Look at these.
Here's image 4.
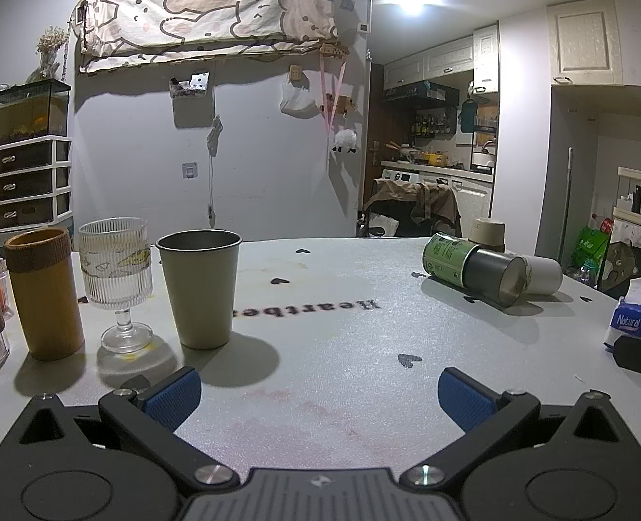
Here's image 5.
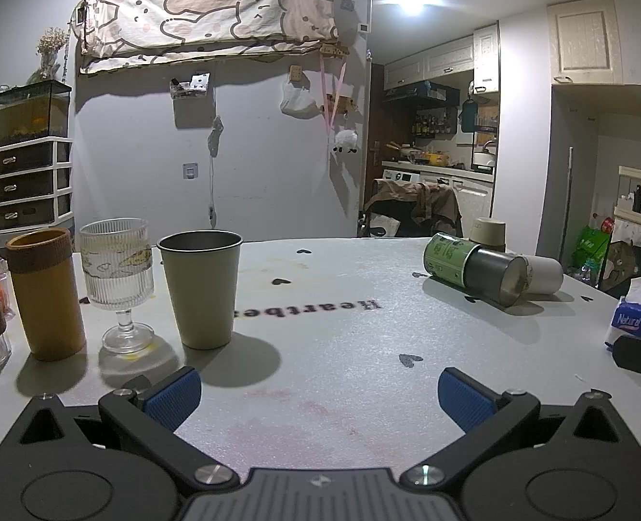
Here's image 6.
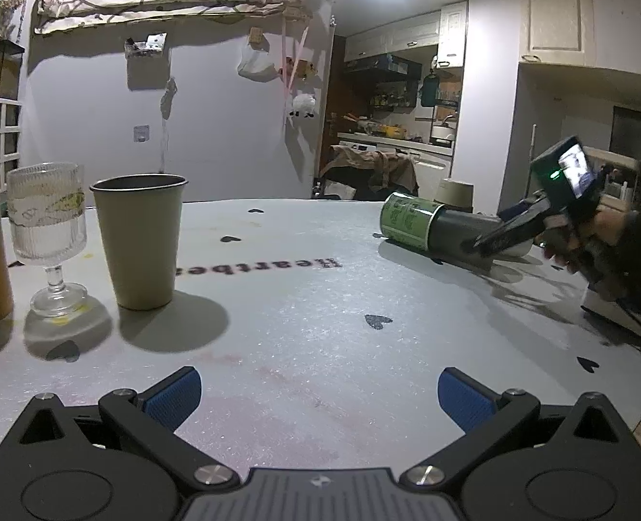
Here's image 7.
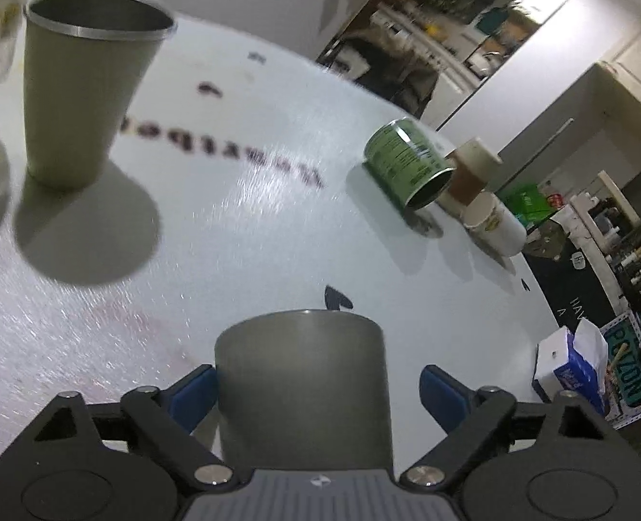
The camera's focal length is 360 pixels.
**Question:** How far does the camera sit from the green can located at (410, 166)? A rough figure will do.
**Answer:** Around 35 cm.

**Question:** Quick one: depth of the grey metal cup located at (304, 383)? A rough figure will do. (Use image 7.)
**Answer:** Around 11 cm.

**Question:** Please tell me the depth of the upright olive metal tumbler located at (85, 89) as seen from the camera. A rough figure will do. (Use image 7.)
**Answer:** Around 12 cm.

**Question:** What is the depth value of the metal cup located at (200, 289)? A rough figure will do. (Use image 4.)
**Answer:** Around 31 cm.

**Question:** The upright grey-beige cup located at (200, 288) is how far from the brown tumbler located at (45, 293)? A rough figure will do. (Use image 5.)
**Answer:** Around 15 cm.

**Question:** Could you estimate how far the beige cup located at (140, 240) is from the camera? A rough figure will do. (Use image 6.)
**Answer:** Around 25 cm.

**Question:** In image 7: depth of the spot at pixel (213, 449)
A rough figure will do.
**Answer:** Around 14 cm.

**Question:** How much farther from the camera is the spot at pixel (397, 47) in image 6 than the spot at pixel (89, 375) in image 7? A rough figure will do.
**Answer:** 239 cm.

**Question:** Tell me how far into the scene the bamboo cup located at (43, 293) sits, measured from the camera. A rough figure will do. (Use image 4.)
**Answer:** Around 26 cm.

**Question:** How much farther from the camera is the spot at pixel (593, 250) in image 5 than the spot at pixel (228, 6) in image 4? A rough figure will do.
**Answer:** 56 cm.

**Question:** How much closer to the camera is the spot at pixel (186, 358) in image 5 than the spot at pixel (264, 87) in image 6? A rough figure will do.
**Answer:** 86 cm.

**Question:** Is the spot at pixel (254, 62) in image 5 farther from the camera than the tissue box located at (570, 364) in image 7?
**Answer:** Yes.

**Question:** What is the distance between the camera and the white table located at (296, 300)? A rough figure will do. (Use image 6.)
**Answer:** Around 32 cm.

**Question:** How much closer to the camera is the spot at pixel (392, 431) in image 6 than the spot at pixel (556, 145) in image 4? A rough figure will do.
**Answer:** 138 cm.

